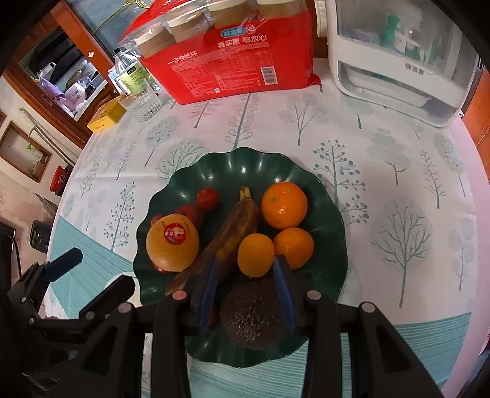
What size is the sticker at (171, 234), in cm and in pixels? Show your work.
Real size ≈ 2.0 cm
Edges: (163, 234), (186, 234)
Size in the image = 186 - 163 = 23 px
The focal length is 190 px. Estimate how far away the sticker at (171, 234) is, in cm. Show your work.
Distance = focal length * real size / size in the image = 190 * 2.0 / 23 = 16.5 cm
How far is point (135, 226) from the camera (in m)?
0.256
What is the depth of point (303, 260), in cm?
15.6
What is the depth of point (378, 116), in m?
0.214
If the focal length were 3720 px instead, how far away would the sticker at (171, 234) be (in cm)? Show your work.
Distance = focal length * real size / size in the image = 3720 * 2.0 / 23 = 323.5 cm
